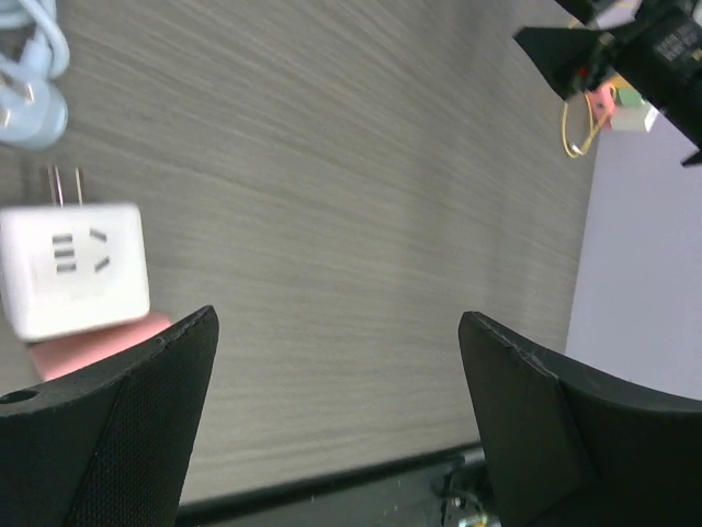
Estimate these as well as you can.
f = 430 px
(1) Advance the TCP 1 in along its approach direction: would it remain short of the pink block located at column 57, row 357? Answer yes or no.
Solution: No.
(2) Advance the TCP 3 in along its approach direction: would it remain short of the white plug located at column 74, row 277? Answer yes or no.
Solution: No.
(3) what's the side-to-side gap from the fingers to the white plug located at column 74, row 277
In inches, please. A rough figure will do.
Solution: Left: 5 in.
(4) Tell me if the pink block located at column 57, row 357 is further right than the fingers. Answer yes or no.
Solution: No.
